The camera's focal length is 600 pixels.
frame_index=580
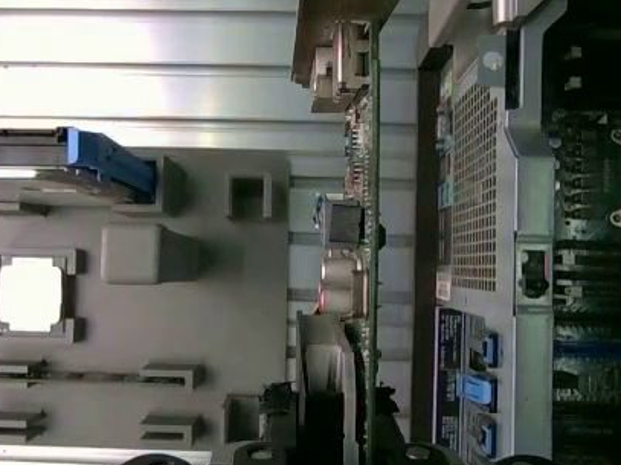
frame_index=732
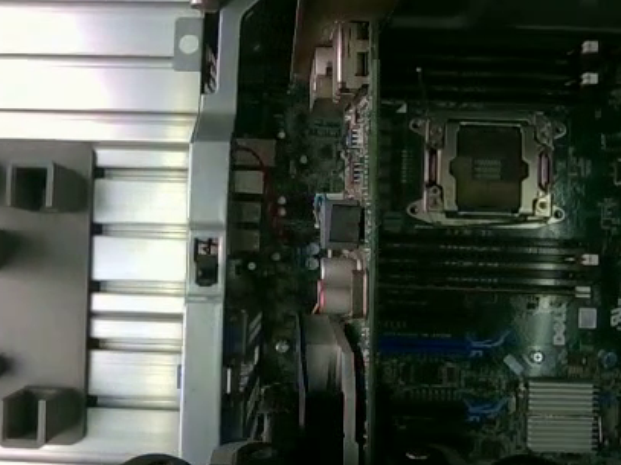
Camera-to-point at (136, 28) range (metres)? That's 0.420 metres.
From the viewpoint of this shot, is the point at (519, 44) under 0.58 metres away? yes
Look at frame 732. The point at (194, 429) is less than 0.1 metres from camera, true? no
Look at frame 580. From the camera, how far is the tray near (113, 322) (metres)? Estimated at 0.415 metres.
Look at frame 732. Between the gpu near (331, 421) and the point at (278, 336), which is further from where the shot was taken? I think the point at (278, 336).
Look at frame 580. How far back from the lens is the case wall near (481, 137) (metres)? 0.312 metres.
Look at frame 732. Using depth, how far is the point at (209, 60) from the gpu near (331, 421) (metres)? Roughly 0.188 metres.
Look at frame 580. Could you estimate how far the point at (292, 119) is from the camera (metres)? The depth is 0.427 metres.
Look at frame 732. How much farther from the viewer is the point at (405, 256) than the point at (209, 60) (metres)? I'd say 0.127 metres.
